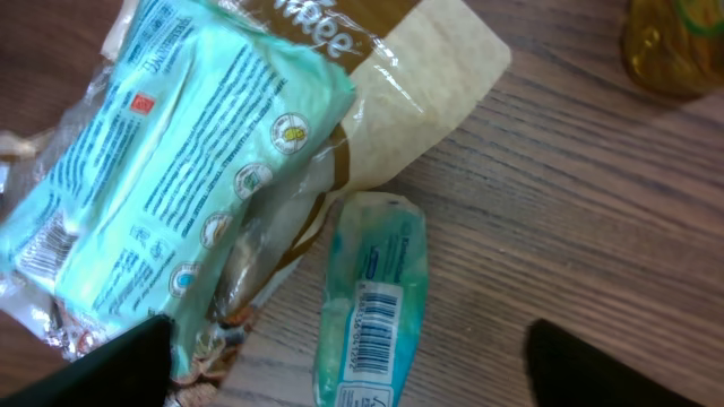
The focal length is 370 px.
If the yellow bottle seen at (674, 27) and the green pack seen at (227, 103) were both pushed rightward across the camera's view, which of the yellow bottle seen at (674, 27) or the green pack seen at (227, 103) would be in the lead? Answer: the yellow bottle
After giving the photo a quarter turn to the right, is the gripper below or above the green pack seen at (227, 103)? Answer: below
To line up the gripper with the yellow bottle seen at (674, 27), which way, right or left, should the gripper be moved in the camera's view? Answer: right
